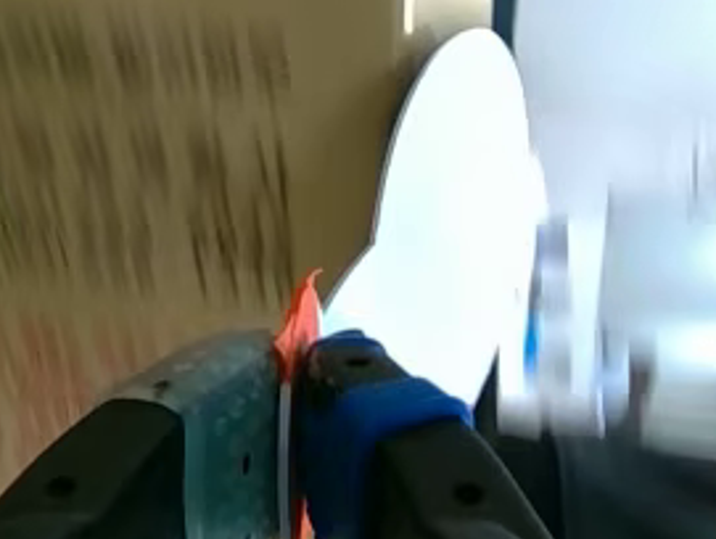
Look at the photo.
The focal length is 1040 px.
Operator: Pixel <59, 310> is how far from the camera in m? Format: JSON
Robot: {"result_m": 0.180}
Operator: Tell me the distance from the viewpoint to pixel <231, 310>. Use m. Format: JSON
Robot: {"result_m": 0.170}
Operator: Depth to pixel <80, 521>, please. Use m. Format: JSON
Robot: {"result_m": 0.074}
